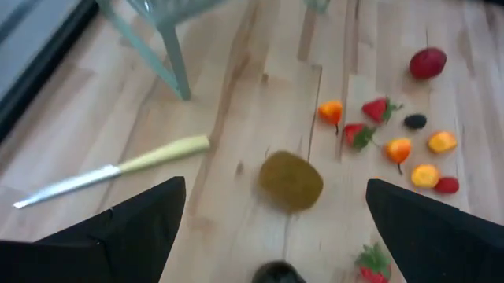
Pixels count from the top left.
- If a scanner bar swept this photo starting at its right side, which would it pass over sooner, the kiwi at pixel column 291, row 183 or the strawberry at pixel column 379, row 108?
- the strawberry
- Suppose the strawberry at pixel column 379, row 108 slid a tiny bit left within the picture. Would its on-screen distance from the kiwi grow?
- no
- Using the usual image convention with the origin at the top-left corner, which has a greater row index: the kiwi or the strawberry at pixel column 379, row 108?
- the kiwi
